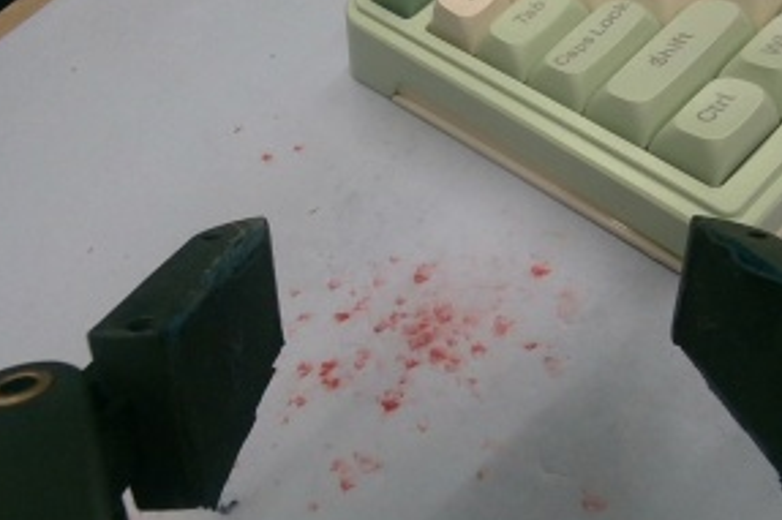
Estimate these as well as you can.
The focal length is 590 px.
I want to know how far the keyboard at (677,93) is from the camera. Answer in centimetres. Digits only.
13.2
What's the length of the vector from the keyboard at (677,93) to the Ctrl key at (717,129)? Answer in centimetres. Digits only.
1.5
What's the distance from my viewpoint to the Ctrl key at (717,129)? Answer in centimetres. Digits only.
12.3
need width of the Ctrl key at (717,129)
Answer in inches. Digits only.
0.9
